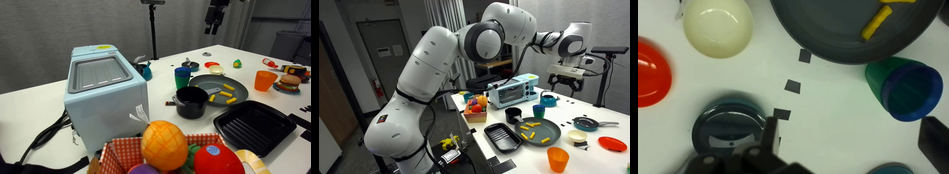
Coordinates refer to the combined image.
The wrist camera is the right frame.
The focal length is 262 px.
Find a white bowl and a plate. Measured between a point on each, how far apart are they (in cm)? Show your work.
White bowl: at (718, 23), depth ≈ 34.0 cm
Plate: at (824, 9), depth ≈ 36.4 cm
Offset in the image plane ≈ 14.4 cm
Depth offset = 36.4 - 34.0 = 2.4 cm
Straight-line distance = √(offset in the image plane² + depth offset²) = √(14.4² + 2.4²) = 14.6 cm
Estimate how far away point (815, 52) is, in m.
0.350
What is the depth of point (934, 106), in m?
0.345
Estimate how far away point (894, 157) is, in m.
0.492
